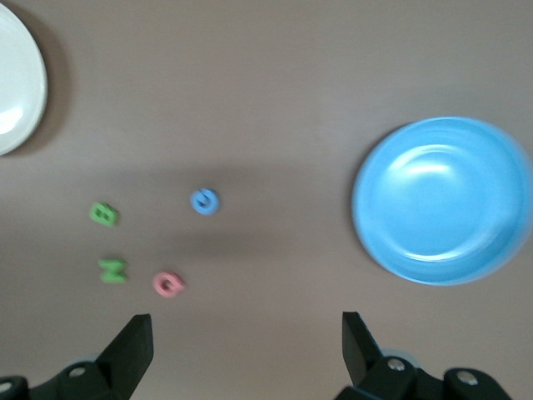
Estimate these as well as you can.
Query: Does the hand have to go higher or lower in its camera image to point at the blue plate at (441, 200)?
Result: up
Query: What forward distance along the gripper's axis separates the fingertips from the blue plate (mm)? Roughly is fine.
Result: about 228 millimetres
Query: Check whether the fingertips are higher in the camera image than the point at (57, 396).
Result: yes
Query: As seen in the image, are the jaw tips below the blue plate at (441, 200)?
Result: yes
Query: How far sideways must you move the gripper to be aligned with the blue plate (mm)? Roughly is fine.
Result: 223 millimetres right
